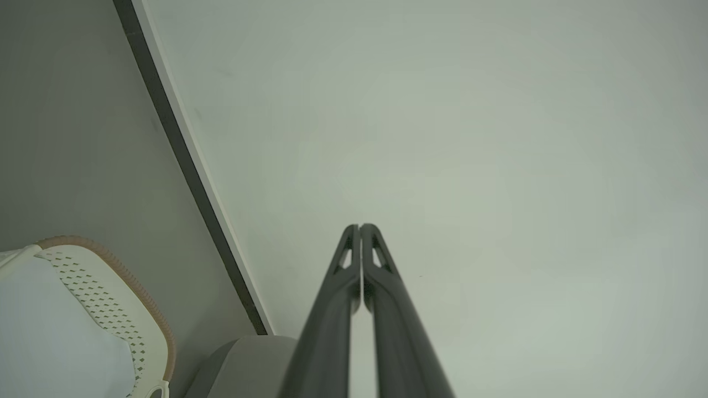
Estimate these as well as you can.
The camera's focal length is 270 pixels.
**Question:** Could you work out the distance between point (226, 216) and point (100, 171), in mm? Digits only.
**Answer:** 308

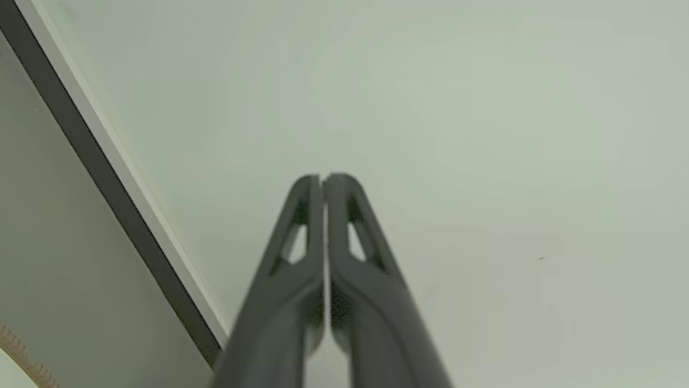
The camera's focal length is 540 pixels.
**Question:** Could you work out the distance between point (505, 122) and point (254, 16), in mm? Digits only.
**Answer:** 343

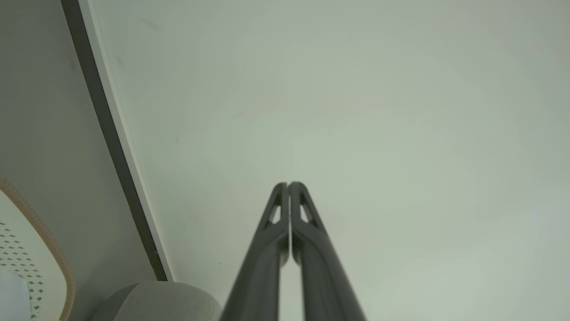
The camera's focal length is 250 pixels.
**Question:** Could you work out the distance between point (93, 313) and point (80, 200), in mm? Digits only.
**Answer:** 310

